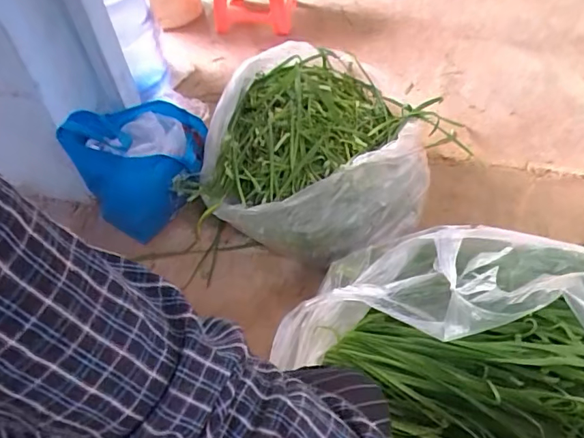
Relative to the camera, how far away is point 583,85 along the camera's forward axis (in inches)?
49.81

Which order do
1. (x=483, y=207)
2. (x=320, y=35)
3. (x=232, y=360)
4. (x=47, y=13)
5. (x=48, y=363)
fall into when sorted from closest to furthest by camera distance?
(x=48, y=363) < (x=232, y=360) < (x=47, y=13) < (x=483, y=207) < (x=320, y=35)

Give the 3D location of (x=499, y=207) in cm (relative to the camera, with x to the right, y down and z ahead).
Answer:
(45.7, -2.5, 100.1)

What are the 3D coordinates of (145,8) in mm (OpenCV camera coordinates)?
(-346, -501, 1146)

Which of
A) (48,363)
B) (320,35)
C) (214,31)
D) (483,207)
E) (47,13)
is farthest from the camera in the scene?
(320,35)

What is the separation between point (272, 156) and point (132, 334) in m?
0.70

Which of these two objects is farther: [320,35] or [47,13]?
[320,35]

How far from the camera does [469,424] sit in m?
0.64

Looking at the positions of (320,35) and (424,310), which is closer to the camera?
(424,310)

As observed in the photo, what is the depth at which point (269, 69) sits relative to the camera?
0.99 m

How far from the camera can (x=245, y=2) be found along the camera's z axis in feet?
4.97

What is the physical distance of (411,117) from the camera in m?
1.04

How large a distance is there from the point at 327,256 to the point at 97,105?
561mm

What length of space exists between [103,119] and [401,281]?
2.105 ft

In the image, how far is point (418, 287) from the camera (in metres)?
0.74

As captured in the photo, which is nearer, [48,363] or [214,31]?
[48,363]

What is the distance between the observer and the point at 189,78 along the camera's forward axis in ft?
4.46

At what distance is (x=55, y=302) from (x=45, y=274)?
1.4cm

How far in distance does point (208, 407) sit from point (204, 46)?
1300mm

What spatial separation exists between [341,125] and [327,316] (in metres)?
0.39

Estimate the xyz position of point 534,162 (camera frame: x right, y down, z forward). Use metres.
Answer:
(0.590, -0.137, 1.101)

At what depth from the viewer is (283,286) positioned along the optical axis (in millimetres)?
1015

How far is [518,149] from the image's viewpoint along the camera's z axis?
115.0 centimetres
